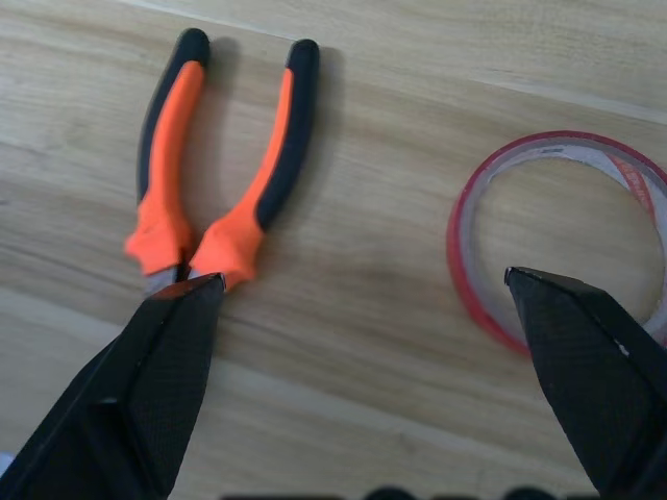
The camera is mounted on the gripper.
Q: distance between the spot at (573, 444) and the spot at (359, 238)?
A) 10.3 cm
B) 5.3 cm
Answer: A) 10.3 cm
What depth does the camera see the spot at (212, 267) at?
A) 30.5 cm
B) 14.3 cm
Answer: B) 14.3 cm
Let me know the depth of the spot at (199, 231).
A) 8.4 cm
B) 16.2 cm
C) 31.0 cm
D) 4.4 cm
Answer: B) 16.2 cm
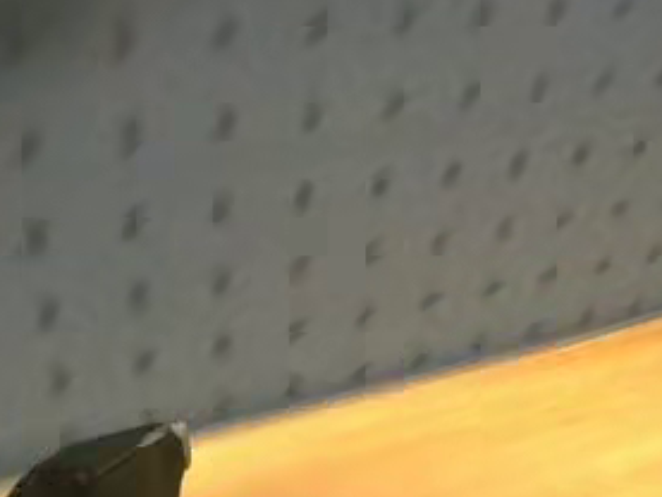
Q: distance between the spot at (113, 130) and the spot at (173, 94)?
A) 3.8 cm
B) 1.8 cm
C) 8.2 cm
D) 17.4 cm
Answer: B) 1.8 cm
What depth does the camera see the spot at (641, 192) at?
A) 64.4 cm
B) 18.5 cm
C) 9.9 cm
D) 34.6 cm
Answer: D) 34.6 cm
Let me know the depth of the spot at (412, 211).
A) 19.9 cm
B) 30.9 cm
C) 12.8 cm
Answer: B) 30.9 cm
